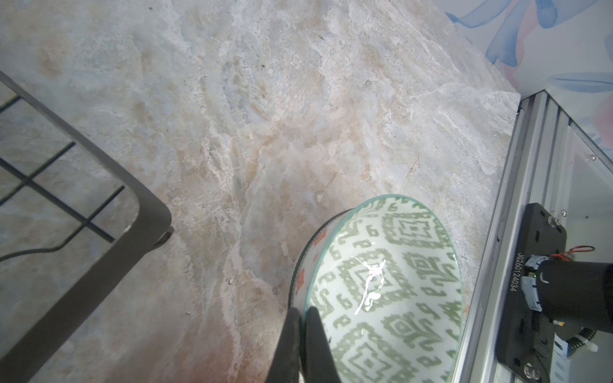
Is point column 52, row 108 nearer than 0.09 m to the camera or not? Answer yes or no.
No.
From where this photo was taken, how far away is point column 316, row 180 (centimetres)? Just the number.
20.1
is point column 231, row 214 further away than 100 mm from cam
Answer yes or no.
Yes.
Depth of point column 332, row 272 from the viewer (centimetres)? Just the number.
15.0
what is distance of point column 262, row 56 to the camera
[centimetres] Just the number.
20.6
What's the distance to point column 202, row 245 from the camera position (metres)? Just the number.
0.162
